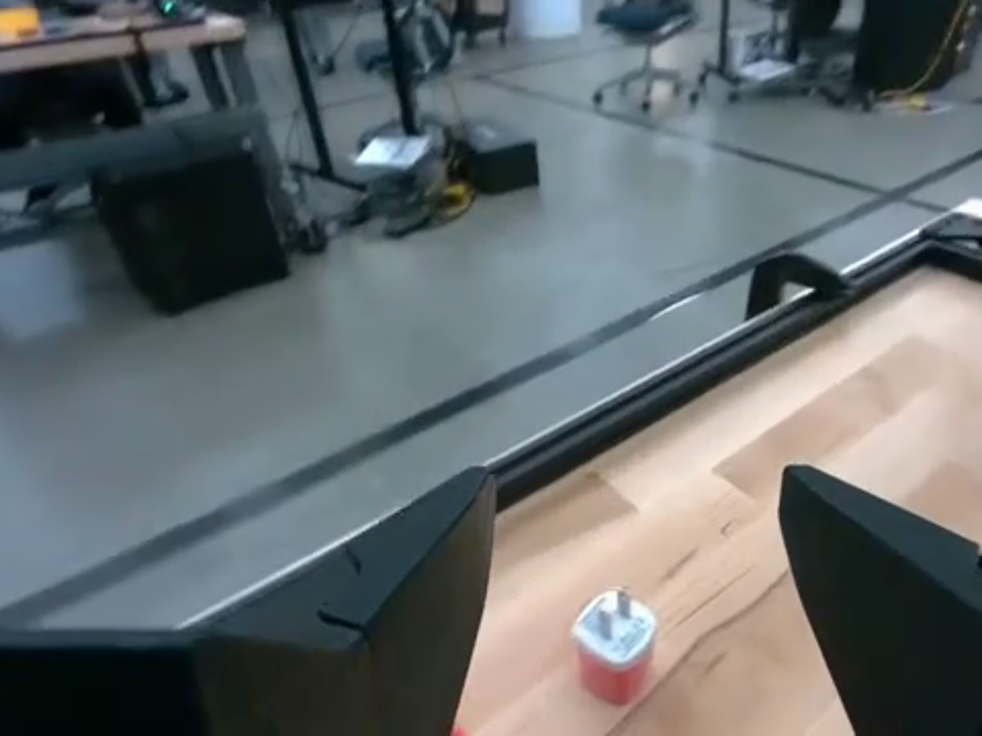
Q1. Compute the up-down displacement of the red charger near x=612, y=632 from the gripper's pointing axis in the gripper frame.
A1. Down: 13.6 cm

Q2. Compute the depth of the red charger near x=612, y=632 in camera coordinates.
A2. 26.9 cm

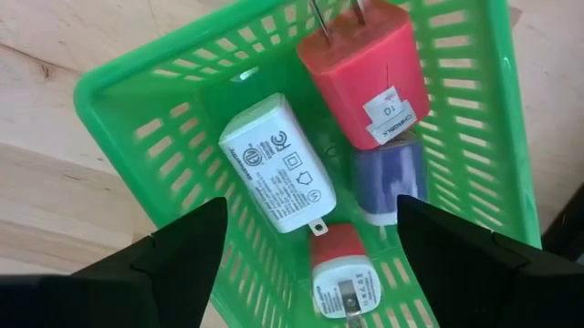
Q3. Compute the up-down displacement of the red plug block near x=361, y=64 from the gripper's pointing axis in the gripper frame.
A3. Up: 5.2 cm

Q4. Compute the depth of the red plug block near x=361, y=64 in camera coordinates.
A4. 9.0 cm

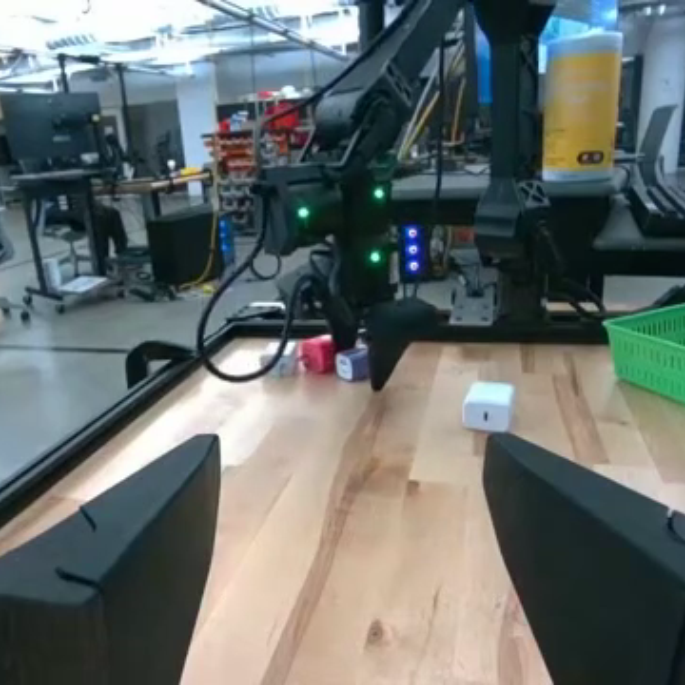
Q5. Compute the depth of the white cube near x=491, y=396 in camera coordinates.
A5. 52.2 cm

